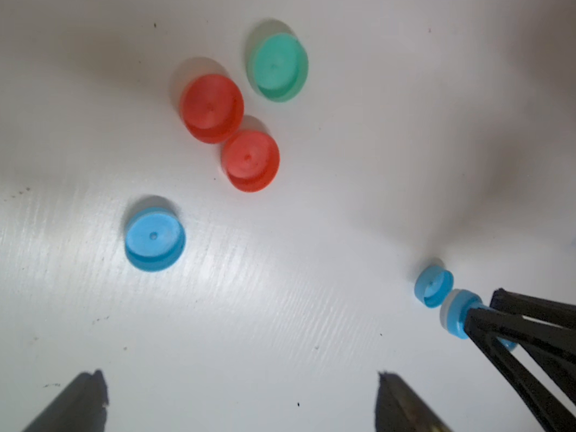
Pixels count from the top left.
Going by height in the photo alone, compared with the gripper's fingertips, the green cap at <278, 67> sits higher.
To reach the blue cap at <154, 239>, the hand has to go left.
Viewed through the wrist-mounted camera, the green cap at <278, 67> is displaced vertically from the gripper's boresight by 6.0 cm up.
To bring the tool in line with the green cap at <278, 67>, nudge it right.
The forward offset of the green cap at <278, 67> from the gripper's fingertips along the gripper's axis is 10.2 cm.
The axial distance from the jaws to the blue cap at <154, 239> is 7.1 cm.
